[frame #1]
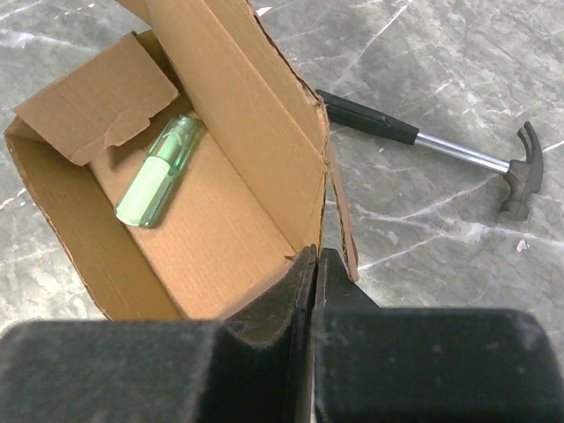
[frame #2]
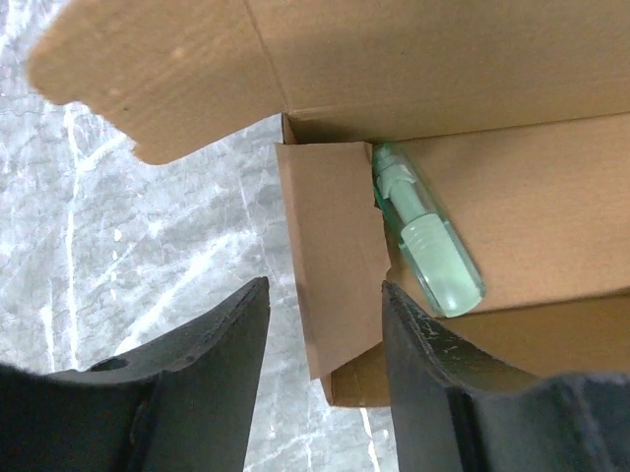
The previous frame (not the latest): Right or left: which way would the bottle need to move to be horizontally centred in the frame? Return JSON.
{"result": "right"}

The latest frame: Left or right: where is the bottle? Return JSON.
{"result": "right"}

